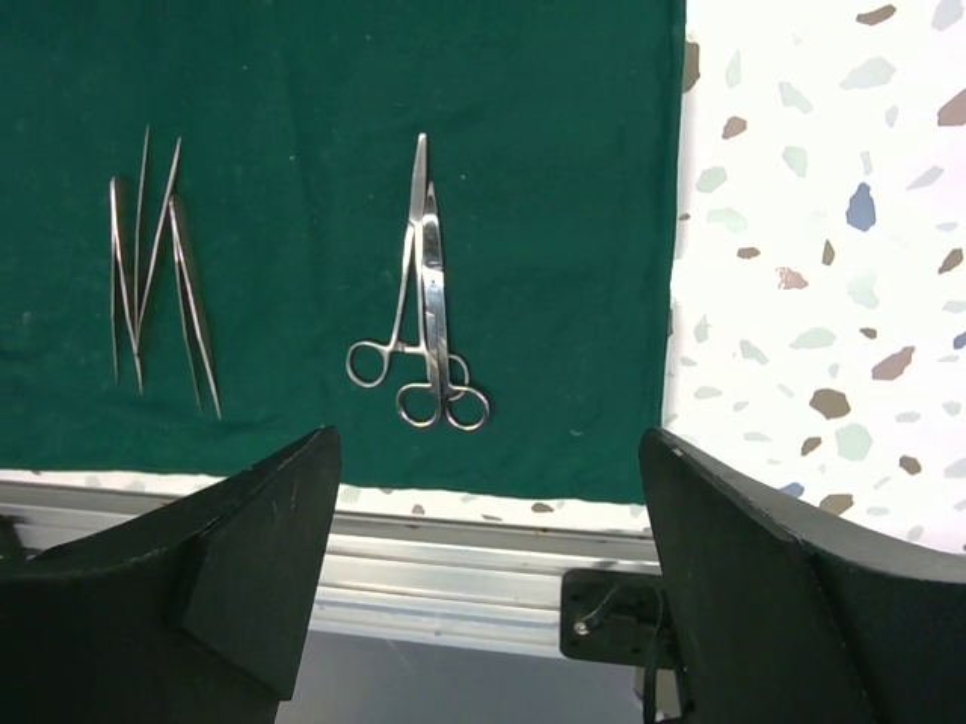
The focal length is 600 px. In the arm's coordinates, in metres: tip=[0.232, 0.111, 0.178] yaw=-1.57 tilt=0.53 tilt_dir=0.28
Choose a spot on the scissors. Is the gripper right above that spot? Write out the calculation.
Scissors: at (424, 240)
Where the gripper would land: (547, 289)
Error right in the image ≈ -0.063 m
Error up in the image ≈ 0.024 m
Image right, in the arm's axes = (cos(yaw), sin(yaw)) = (cos(-1.57), sin(-1.57)) = (0.001, -1.000)
Image up, in the arm's axes = (-sin(yaw), cos(yaw)) = (1.000, 0.001)
Move = error right × image right + error up × image up = -0.063 × (0.001, -1.000) + 0.024 × (1.000, 0.001) = (0.024, 0.063) m
Target = tip + move = (0.232, 0.111) + (0.024, 0.063) = (0.256, 0.174) m
Distance to move = √(0.024² + 0.063²) = 0.067 m
Lined up (within 0.02 m)? 0.067 ≥ 0.02, so no
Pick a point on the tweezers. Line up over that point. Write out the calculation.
Tweezers: at (186, 272)
Where the gripper would land: (547, 289)
Error right in the image ≈ -0.202 m
Error up in the image ≈ 0.005 m
Image right, in the arm's axes = (cos(yaw), sin(yaw)) = (cos(-1.57), sin(-1.57)) = (0.001, -1.000)
Image up, in the arm's axes = (-sin(yaw), cos(yaw)) = (1.000, 0.001)
Move = error right × image right + error up × image up = -0.202 × (0.001, -1.000) + 0.005 × (1.000, 0.001) = (0.005, 0.202) m
Target = tip + move = (0.232, 0.111) + (0.005, 0.202) = (0.237, 0.313) m
Distance to move = √(0.005² + 0.202²) = 0.202 m
Already lined up (within 0.02 m)? 0.202 ≥ 0.02, so no
